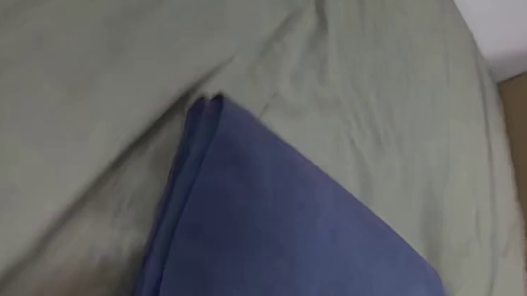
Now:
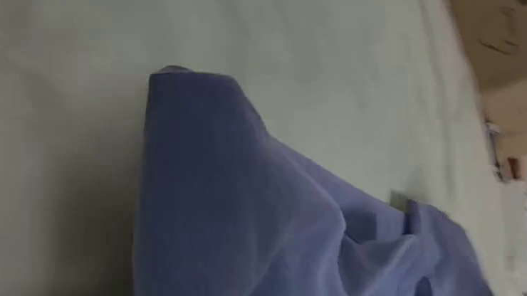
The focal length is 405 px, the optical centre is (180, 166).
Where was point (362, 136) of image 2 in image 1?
[442, 248]
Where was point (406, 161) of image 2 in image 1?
[467, 277]
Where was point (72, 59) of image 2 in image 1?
[306, 145]
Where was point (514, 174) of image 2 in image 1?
out of view
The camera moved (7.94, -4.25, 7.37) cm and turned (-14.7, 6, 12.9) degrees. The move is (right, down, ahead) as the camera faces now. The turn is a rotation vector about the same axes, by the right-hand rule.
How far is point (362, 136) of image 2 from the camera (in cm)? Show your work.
In image 1: (442, 248)
Lens distortion: too large to triangulate
Depth ~ 29.0 cm
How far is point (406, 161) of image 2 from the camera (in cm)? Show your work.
In image 1: (467, 277)
Lens distortion: too large to triangulate
Depth ~ 34.4 cm
